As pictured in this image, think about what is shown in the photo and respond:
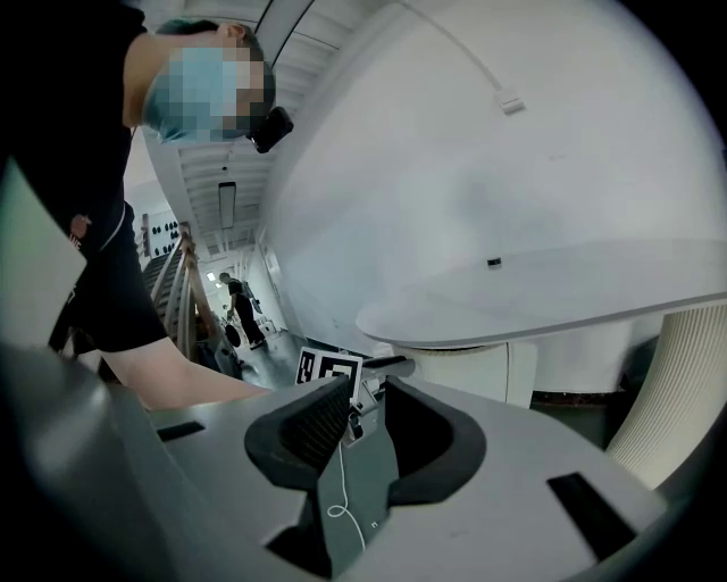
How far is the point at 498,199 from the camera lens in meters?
0.515

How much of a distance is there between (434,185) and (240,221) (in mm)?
3219

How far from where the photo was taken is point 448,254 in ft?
2.436

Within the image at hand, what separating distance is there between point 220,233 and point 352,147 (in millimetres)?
3168

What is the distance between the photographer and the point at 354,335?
1.550 m

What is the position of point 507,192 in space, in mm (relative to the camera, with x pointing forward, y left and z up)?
(482, -527, 373)

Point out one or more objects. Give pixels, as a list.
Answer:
- thin cable (342, 489)

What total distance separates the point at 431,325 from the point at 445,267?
1.913ft

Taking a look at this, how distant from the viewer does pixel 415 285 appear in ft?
2.120

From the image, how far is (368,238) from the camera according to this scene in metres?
1.066

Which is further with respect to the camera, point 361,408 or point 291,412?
point 361,408

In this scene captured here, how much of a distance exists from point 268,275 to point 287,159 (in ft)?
7.581

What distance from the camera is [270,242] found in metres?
2.518

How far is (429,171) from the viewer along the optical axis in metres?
0.661

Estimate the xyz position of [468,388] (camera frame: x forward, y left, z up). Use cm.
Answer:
(32.4, -23.0, -21.8)

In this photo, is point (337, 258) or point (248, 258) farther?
point (248, 258)

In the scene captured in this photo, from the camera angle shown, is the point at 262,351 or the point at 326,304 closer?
the point at 326,304

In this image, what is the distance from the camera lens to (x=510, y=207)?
19.40 inches
